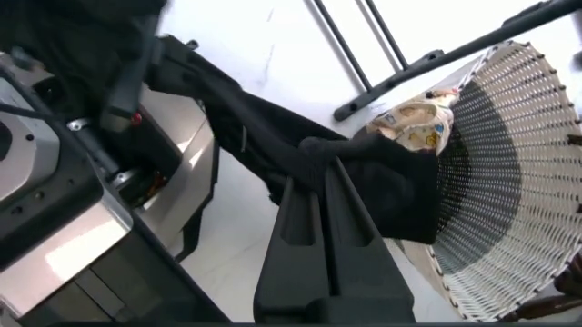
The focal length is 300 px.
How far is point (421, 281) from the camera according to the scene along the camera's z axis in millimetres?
1011

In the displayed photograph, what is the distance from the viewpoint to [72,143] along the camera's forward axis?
13.74 inches

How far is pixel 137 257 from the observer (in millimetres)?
347

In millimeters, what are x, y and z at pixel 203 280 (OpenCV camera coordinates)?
(-261, 353, 891)

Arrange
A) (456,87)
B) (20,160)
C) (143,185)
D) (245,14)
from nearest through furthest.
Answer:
(20,160)
(456,87)
(143,185)
(245,14)

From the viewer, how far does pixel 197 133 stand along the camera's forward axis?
62.5 cm

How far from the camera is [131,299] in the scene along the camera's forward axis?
1.120ft

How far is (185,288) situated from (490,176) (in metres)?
0.760

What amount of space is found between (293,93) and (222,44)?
0.251 meters

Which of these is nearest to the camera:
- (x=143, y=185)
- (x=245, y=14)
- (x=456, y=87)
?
(x=456, y=87)

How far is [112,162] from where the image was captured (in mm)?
639

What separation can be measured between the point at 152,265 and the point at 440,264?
668 millimetres

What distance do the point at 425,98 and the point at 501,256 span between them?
0.414m

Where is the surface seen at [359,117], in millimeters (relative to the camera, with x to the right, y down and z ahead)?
(225, -149, 937)

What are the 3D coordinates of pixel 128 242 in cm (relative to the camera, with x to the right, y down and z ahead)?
(-18.8, 9.1, 34.3)

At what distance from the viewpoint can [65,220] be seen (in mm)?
328

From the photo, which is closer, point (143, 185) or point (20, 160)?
point (20, 160)

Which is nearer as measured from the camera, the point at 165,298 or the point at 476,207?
the point at 165,298

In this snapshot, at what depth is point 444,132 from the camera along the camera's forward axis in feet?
1.452

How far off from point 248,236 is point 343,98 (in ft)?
1.714

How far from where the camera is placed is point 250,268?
917 millimetres

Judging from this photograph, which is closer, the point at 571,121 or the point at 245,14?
the point at 571,121

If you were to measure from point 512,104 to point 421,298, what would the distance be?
710 millimetres
